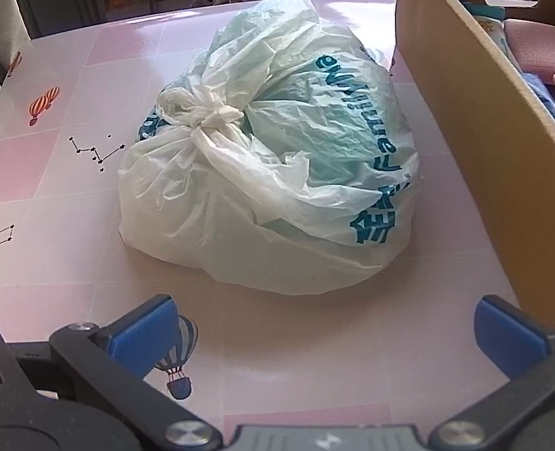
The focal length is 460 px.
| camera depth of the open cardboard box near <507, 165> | 27 centimeters |
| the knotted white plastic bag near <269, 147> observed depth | 30 centimeters |
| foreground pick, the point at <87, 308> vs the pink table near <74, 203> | The point at <87, 308> |
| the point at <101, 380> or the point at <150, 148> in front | The point at <101, 380> |
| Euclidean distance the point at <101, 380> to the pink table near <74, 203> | 35 centimeters |
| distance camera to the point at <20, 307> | 33 centimeters |
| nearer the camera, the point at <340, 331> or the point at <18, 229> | The point at <340, 331> |
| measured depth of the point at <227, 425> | 25 centimeters |
